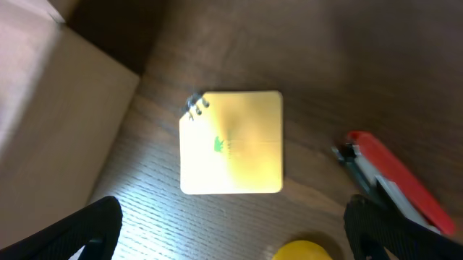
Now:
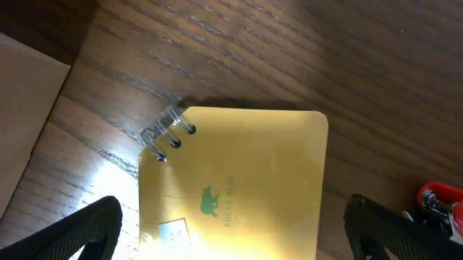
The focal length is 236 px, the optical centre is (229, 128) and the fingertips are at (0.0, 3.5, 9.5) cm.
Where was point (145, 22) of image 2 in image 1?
[179, 51]
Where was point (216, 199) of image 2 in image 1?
[222, 143]
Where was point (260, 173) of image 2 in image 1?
[245, 127]
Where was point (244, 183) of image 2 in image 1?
[237, 133]
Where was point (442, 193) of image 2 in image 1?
[354, 134]
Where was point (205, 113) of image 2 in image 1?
[214, 95]
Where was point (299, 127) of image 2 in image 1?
[265, 100]
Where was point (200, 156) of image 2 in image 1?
[213, 118]
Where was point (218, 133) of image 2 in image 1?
[222, 105]
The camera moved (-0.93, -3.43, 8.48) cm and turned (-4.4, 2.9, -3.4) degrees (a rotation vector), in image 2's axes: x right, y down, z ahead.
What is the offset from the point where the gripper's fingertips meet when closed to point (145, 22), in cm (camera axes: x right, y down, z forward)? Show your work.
In image 1: (179, 51)
Lens distortion: small
Corrected for the turn = (179, 51) rotated by (4.4, -2.9, 3.4) degrees = (170, 26)
Shift in x = 170 − 145 = 25 px
Pixels from centre = 170 − 229 = -59 px
Depth = (focal length × move right − pixels from centre × move ahead) / shift = (236 × (-0.93) − (-59) × 8.48) / 25 = (-219.48 − (-500.32)) / 25 = 280.84 / 25 = 11.2 cm
Right of the camera = (x − centre x) × depth / focal length = (145 − 229) × 11.2 / 236 = -4.0 cm
Down from the camera = (y − centre y) × depth / focal length = (22 − 128) × 11.2 / 236 = -5.0 cm
From the fingertips = (right, down, depth) − fingertips = (-4.0, -5.0, 11.2) − (0.0, 3.5, 9.5) = (-4.0, -8.5, 1.7) cm
Would the fingertips close on that exact spot? no
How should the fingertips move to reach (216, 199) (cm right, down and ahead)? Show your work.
In image 1: (222, 143)
Lens distortion: small
Corrected for the turn = (222, 143) rotated by (4.4, -2.9, 3.4) degrees = (210, 124)
Shift in y = 124 − 199 = -75 px
Pixels from centre = 124 − 128 = -4 px
Depth = (focal length × move down − pixels from centre × move ahead) / shift = (236 × (-3.43) − (-4) × 8.48) / (-75) = (-809.48 − (-33.92)) / (-75) = -775.56 / (-75) = 10.3 cm
Right of the camera = (x − centre x) × depth / focal length = (216 − 229) × 10.3 / 236 = -0.6 cm
Down from the camera = (y − centre y) × depth / focal length = (199 − 128) × 10.3 / 236 = 3.1 cm
From the fingertips = (right, down, depth) − fingertips = (-0.6, 3.1, 10.3) − (0.0, 3.5, 9.5) = (-0.6, -0.4, 0.8) cm
Would the fingertips close on that exact spot? maybe
